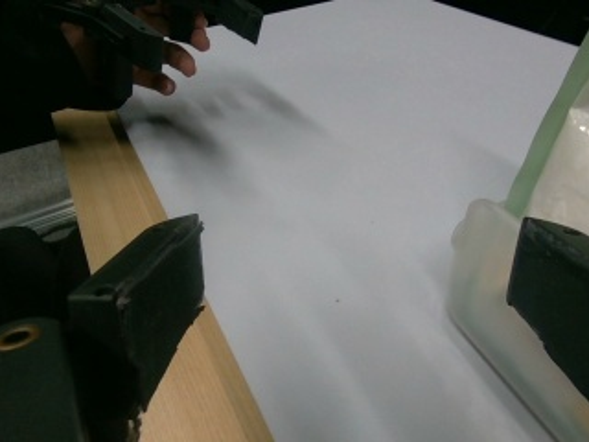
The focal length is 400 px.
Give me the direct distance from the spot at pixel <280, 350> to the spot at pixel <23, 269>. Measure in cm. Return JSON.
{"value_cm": 19.9}

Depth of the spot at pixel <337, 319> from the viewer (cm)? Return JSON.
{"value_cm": 21.4}

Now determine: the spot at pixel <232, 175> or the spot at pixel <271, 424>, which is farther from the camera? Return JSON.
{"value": "spot at pixel <232, 175>"}

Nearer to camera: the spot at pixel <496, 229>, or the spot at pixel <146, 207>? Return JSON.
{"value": "spot at pixel <496, 229>"}

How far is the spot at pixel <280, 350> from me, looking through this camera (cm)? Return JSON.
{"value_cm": 20.4}

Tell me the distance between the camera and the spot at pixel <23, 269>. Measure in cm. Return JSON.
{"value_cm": 28.3}

